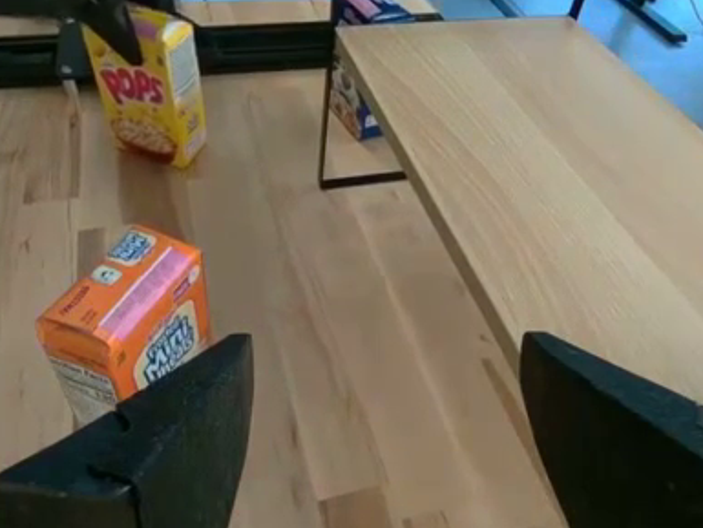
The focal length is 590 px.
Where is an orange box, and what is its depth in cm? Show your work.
Pixel: (126, 326)
Opposite edges: (51, 364), (200, 268)
Span in pixels = sqrt((200 - 51)^2 + (364 - 268)^2) = 177 px
True span ≈ 8.1 cm
Distance from the camera = focal length * true span / span in pixels = 590 * 8.1 / 177 = 27.0 cm
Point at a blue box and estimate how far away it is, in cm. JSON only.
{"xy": [369, 6], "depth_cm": 50.8}
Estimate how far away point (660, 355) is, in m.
0.243
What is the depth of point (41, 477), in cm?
5.8
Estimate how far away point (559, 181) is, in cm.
32.0
